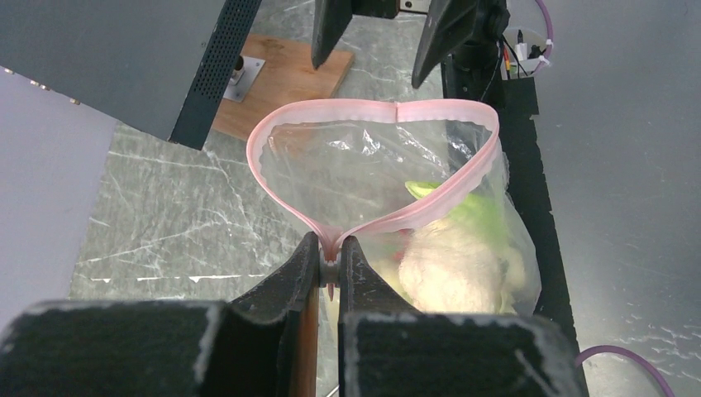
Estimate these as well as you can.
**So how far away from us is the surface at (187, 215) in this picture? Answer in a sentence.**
The image puts the surface at (187, 215) at a depth of 64.1 centimeters.

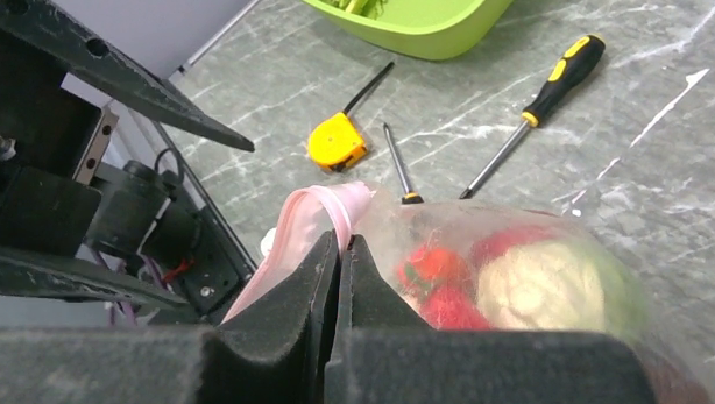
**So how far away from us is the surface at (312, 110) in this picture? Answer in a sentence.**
The image puts the surface at (312, 110) at a depth of 59.1 centimeters.

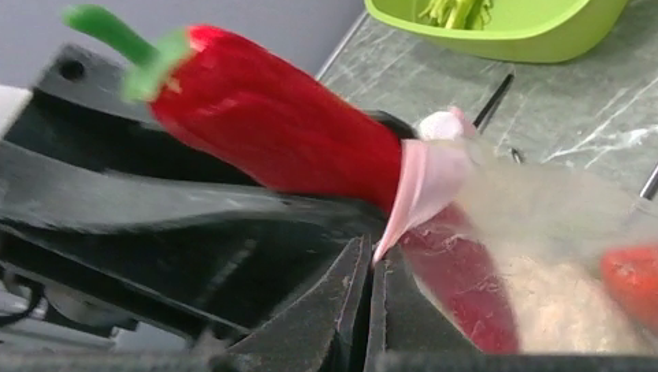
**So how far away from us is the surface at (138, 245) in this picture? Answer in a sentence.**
The image puts the surface at (138, 245) at a depth of 18.9 centimeters.

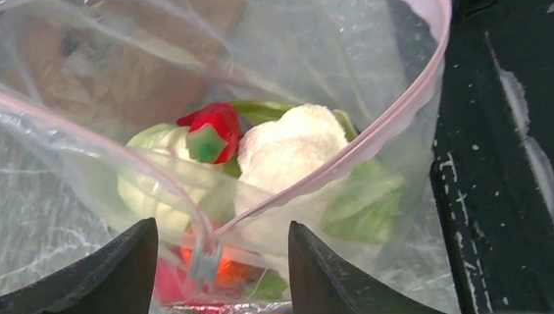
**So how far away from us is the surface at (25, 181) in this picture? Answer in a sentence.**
The image puts the surface at (25, 181) at a depth of 56.0 centimeters.

